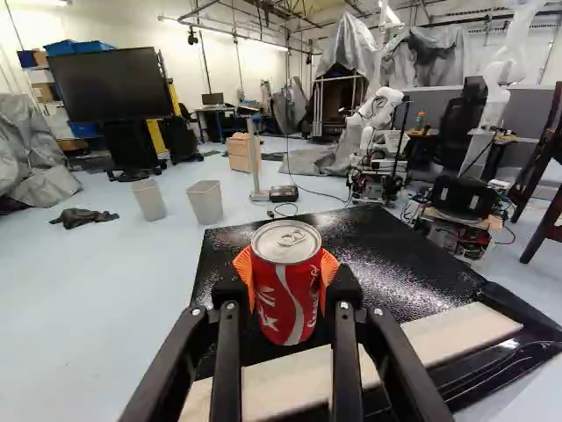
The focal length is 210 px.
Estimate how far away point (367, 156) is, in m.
2.323
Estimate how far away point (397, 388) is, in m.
0.093
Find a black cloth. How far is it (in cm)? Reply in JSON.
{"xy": [73, 217], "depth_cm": 222.0}
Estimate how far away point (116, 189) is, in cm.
324.6
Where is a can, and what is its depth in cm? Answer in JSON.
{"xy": [285, 251], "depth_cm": 15.8}
